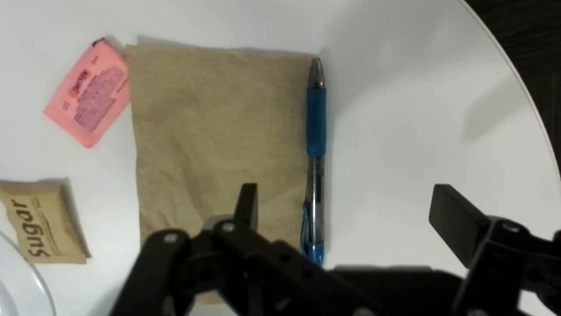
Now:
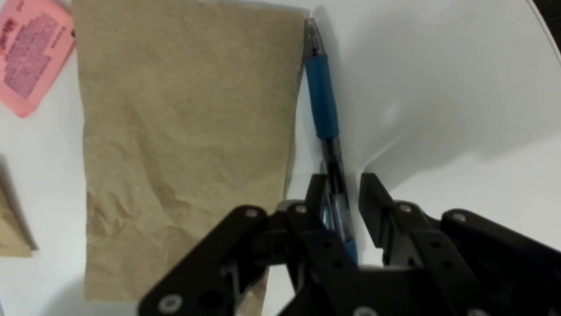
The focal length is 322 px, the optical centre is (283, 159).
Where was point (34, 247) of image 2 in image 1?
[88, 256]
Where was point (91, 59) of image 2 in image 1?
[143, 103]
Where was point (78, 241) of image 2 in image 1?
[129, 251]
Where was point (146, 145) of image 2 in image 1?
[189, 169]
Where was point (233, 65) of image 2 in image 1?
[259, 102]
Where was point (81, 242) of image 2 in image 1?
[131, 253]
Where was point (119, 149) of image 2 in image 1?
[167, 174]
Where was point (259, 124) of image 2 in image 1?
[281, 149]
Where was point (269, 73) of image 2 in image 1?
[288, 107]
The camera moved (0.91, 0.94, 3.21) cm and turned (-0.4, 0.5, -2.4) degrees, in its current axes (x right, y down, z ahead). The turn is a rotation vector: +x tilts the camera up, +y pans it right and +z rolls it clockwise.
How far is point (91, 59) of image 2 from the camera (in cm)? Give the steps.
In image 1: (143, 103)
Lens distortion: small
With the camera's turn undone = (143, 103) rotated by (0.4, -0.5, 2.4) degrees = (142, 95)
Shift in x = 142 − 91 = 51 px
Pixels from centre = 142 − 283 = -141 px
Depth = (focal length × move right − pixels from centre × move ahead) ÷ shift = (322 × 0.91 − (-141) × 3.21) ÷ 51 = (293.02 − (-452.61)) ÷ 51 = 745.63 ÷ 51 = 14.6 cm
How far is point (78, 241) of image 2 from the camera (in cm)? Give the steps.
In image 1: (129, 251)
Lens distortion: small
With the camera's turn undone = (129, 251) rotated by (0.4, -0.5, 2.4) degrees = (122, 242)
Shift in x = 122 − 78 = 44 px
Pixels from centre = 122 − 283 = -161 px
Depth = (focal length × move right − pixels from centre × move ahead) ÷ shift = (322 × 0.91 − (-161) × 3.21) ÷ 44 = (293.02 − (-516.81)) ÷ 44 = 809.83 ÷ 44 = 18.4 cm
